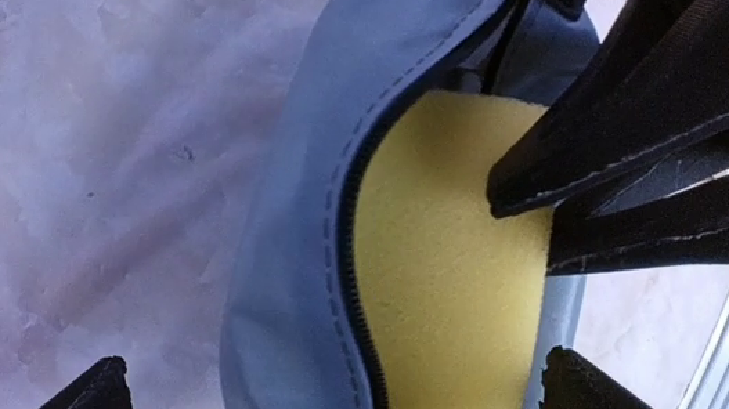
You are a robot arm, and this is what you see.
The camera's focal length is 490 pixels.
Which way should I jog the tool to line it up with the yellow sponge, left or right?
right
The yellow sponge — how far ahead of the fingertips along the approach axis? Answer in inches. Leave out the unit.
0.3
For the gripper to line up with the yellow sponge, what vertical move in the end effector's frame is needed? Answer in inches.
up by 1.0
